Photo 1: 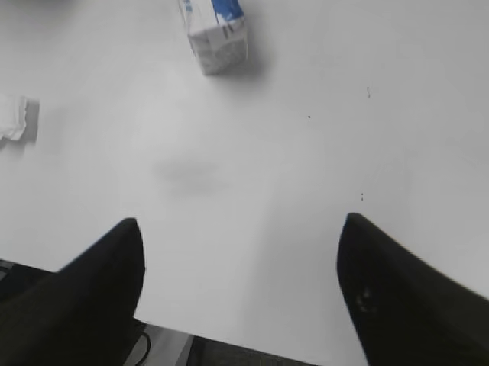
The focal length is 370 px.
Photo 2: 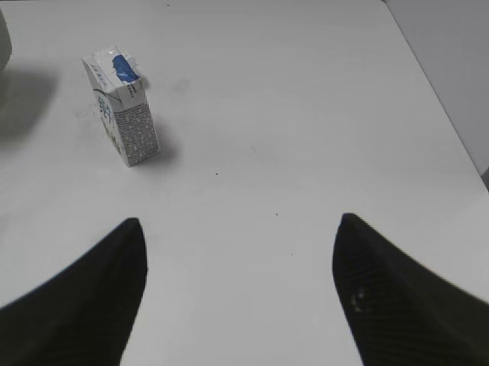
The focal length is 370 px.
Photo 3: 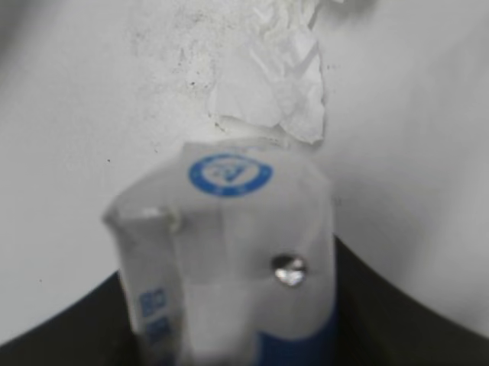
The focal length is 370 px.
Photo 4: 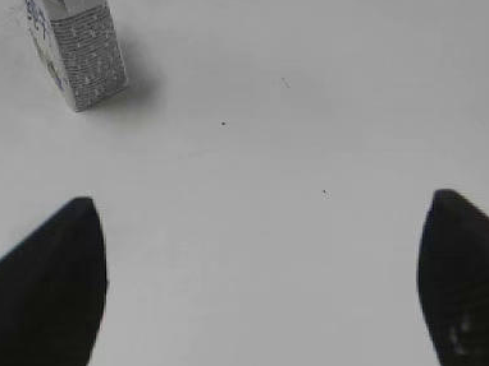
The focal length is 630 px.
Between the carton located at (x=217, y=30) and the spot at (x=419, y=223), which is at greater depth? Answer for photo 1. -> The spot at (x=419, y=223)
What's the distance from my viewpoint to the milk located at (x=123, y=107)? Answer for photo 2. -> 34.2 centimetres
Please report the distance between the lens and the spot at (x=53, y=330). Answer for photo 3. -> 6.5 centimetres
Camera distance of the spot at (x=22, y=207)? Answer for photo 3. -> 16.6 centimetres
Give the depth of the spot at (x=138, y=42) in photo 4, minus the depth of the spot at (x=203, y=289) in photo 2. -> 11.7 centimetres
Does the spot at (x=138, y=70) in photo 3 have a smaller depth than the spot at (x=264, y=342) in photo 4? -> Yes
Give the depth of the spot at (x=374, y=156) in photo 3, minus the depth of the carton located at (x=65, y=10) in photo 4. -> -18.5 centimetres
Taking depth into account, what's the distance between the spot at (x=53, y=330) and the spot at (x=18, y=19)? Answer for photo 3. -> 14.0 centimetres
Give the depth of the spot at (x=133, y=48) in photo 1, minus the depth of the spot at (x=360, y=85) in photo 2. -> -17.5 centimetres
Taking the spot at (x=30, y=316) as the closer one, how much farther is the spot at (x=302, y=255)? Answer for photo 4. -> 25.8 centimetres
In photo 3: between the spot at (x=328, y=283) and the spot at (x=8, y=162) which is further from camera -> The spot at (x=8, y=162)
